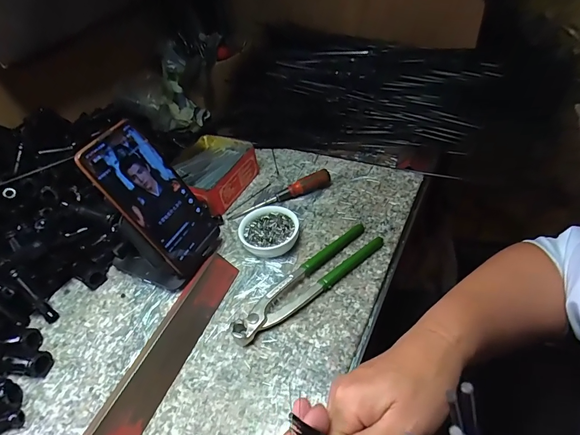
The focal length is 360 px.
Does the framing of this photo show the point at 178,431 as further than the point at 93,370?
No

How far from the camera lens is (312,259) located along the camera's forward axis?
414 mm

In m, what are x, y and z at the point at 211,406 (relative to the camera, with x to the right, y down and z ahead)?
(-0.070, 0.168, 0.320)

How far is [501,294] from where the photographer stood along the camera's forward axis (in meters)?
0.307

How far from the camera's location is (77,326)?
39.9cm

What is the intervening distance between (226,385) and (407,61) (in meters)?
0.579

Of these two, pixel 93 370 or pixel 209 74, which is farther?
pixel 209 74

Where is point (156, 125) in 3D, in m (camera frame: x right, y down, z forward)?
(-0.254, -0.176, 0.683)

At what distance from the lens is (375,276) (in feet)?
1.313

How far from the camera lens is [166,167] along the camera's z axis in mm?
401

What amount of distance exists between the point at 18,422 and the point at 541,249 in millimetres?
513

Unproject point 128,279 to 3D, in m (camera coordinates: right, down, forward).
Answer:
(-0.197, 0.076, 0.438)

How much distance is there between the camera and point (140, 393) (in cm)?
31.5

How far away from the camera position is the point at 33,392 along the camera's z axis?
0.350m

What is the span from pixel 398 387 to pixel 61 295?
15.82 inches

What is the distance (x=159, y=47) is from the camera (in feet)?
2.308

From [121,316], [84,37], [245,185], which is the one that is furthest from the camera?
[84,37]

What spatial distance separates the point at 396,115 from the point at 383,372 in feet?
1.521

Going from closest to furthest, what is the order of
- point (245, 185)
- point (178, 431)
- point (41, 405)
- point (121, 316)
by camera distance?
point (178, 431) < point (41, 405) < point (121, 316) < point (245, 185)

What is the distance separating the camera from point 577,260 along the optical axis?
320mm

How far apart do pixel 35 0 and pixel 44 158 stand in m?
0.214

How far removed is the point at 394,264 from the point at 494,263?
4.27 inches

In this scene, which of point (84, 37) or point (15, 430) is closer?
point (15, 430)
